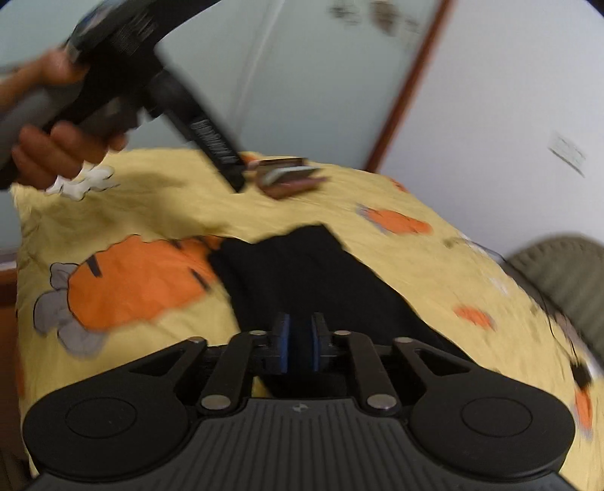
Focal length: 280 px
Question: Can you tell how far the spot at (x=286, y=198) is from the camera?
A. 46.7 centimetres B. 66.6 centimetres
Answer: A

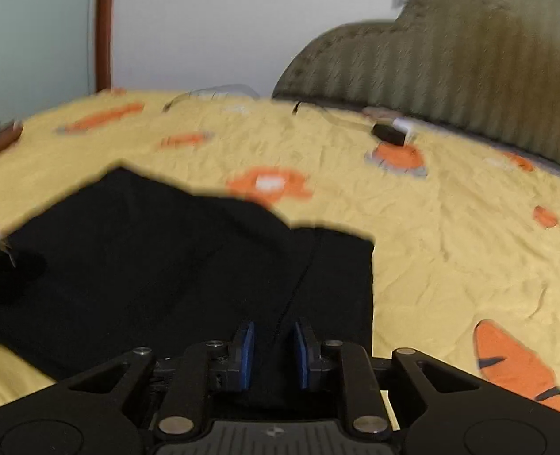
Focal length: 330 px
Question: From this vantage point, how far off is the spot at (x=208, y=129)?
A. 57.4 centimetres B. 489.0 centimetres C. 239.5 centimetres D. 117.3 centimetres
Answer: A

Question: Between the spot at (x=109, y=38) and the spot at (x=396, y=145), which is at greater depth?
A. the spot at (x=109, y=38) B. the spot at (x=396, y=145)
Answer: A

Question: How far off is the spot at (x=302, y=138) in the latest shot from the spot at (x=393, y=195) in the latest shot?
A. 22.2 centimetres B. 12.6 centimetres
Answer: A

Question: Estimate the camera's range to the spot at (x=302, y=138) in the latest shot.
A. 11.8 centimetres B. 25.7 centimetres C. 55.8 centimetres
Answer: C

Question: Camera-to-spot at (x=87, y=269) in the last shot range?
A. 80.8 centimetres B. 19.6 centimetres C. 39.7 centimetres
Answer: B

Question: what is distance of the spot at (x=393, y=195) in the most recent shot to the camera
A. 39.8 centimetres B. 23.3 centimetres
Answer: A

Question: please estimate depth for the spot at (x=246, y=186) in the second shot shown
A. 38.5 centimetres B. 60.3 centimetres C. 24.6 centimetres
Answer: A

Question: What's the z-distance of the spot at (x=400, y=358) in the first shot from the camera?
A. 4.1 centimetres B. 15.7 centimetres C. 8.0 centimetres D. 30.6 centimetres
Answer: C

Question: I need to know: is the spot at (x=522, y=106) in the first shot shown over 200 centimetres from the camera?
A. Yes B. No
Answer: B

